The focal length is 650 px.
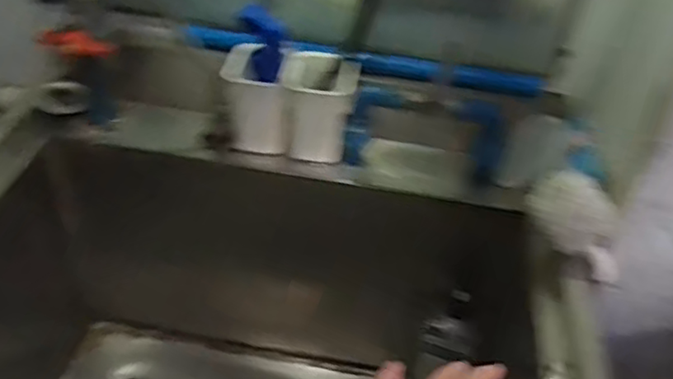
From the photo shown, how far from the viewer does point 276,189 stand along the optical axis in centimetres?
116.1

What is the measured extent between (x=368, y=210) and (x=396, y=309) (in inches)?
8.48

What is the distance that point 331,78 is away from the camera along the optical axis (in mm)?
788

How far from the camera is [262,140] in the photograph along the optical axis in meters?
0.808

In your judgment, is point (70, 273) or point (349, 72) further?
point (70, 273)

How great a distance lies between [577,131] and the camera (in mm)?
752

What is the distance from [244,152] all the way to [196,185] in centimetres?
26.8

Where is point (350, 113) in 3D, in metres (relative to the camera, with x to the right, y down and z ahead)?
(0.017, -0.092, 0.777)

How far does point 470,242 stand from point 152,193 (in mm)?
486

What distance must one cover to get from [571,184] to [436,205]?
1.962 feet

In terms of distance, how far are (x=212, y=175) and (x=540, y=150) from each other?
1.776 feet

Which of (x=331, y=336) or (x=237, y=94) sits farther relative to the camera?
(x=331, y=336)

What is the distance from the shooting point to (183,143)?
0.831 metres

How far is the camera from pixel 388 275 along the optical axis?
1.289 metres

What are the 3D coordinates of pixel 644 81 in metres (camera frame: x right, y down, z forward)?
(0.306, -0.108, 0.641)

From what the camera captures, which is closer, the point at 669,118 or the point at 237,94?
the point at 669,118

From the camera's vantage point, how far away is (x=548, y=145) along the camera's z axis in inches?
30.16

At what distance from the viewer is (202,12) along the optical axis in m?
1.109

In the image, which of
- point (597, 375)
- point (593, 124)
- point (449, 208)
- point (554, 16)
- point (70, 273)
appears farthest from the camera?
point (449, 208)

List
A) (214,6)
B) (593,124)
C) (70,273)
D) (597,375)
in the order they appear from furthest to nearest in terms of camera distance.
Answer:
1. (214,6)
2. (70,273)
3. (593,124)
4. (597,375)

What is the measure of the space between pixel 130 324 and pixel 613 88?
818 millimetres

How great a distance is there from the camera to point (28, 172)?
2.546 ft

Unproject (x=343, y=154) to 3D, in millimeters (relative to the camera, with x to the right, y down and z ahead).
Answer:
(9, -45, 821)
